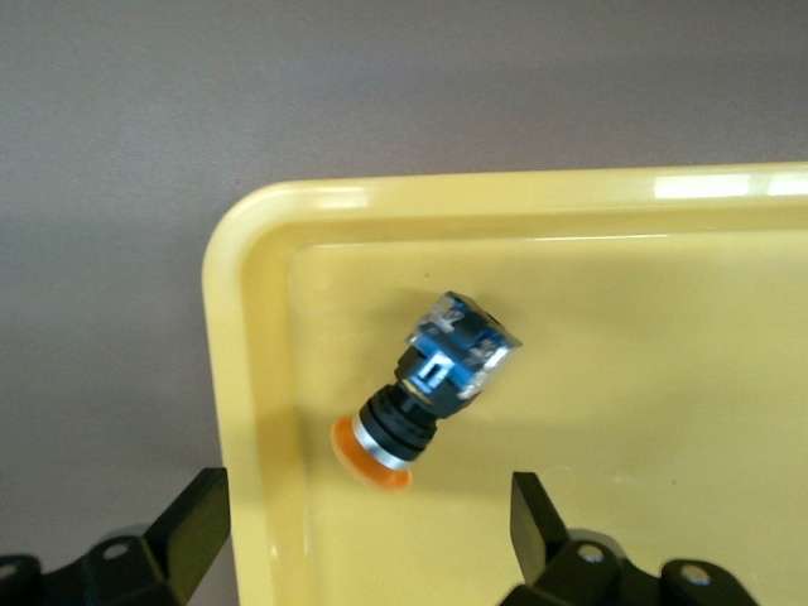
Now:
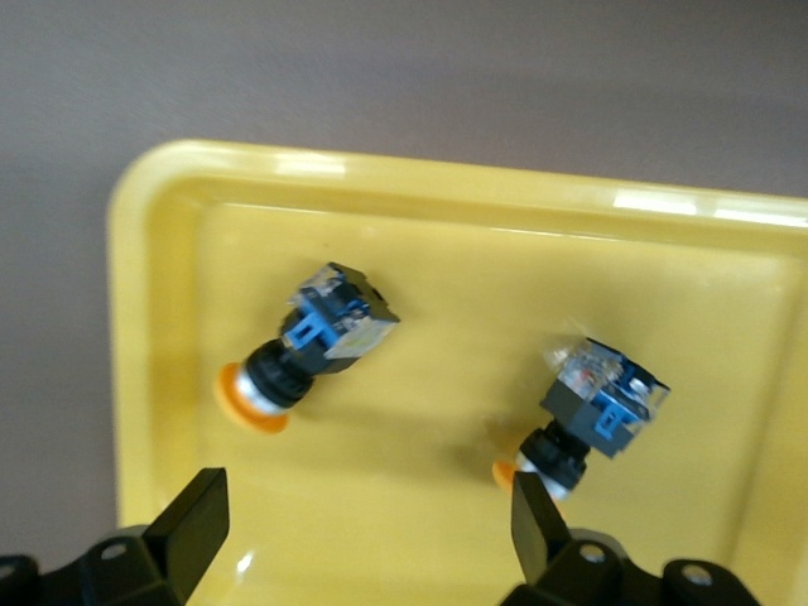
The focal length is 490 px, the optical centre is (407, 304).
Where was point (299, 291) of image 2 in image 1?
[418, 328]
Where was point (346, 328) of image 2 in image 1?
[480, 363]
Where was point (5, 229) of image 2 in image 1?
[93, 304]
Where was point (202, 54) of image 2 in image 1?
[274, 92]
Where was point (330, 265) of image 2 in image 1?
[448, 295]
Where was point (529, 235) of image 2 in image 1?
[650, 232]
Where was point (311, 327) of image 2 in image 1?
[439, 367]
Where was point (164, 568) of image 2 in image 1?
on the gripper
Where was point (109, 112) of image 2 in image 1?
[184, 168]
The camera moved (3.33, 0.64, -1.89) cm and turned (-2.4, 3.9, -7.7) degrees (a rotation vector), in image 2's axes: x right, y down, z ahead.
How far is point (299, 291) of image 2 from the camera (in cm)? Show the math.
Same point in image 1: (418, 328)
Lens distortion: small
Without the rotation = (418, 328) rotated by (2.4, -3.9, 7.7) degrees = (383, 307)
Shift in x = 383 - 299 = 84 px
Pixels from centre = 383 - 407 = -24 px
Depth = (focal length * move right - pixels from centre * move ahead) / shift = (490 * 3.33 - (-24) * (-1.89)) / 84 = (1631.7 - 45.36) / 84 = 1586.34 / 84 = 18.9 cm
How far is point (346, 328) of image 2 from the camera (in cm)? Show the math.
Same point in image 1: (480, 363)
Lens distortion: small
Without the rotation = (480, 363) rotated by (2.4, -3.9, 7.7) degrees = (439, 349)
Shift in x = 439 - 346 = 93 px
Pixels from centre = 439 - 407 = 32 px
Depth = (focal length * move right - pixels from centre * move ahead) / shift = (490 * 3.33 - 32 * (-1.89)) / 93 = (1631.7 - (-60.48)) / 93 = 1692.18 / 93 = 18.2 cm
